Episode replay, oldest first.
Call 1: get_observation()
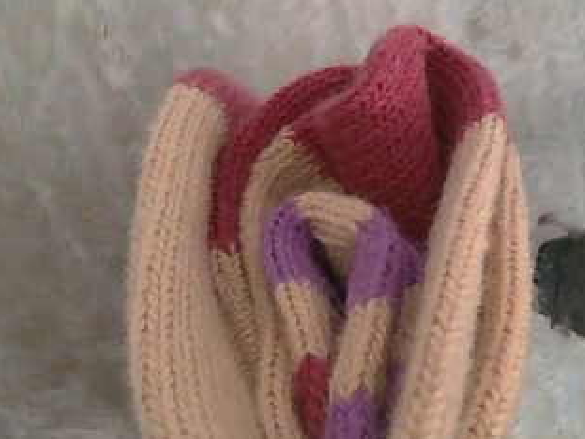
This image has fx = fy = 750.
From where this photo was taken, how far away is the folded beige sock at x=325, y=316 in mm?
76
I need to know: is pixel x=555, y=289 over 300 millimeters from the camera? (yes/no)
no
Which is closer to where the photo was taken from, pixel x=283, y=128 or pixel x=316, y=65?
pixel x=283, y=128
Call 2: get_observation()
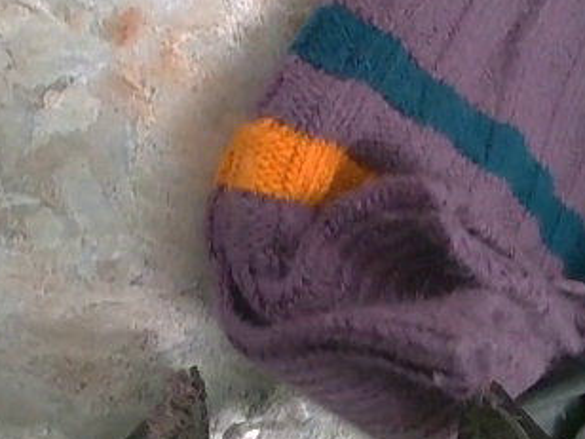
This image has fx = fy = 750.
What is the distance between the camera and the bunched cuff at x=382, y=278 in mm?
105
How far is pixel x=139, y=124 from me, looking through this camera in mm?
92
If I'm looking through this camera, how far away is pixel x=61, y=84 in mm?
87
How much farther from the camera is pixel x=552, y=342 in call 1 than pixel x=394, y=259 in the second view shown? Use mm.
85
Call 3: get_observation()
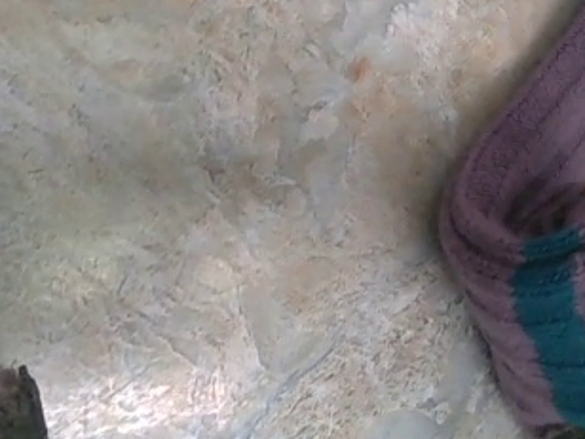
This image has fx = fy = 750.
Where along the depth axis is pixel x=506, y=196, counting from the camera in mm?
146
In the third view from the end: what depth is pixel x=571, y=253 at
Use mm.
153
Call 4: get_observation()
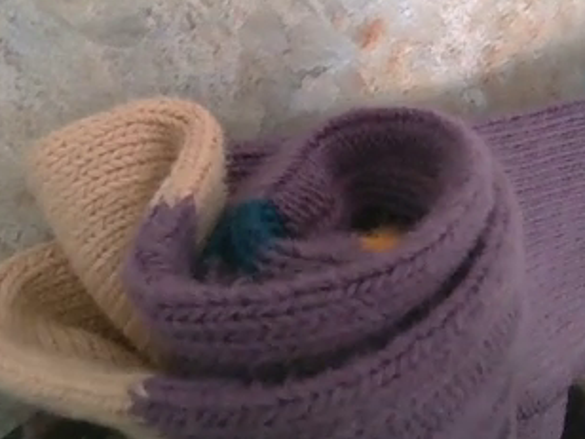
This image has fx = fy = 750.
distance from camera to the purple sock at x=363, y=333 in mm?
76
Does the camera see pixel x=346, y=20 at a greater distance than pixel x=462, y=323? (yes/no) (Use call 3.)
no
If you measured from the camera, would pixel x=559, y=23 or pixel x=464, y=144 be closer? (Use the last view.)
pixel x=464, y=144
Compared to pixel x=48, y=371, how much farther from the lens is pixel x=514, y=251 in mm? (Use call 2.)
30
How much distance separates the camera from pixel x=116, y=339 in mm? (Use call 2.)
94
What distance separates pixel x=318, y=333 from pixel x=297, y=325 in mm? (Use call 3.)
5
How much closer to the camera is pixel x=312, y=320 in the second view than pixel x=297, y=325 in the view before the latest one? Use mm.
37
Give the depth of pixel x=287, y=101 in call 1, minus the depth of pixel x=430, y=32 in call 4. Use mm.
-24
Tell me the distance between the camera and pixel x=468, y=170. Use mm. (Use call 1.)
77
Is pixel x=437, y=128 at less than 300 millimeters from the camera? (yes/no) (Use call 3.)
yes
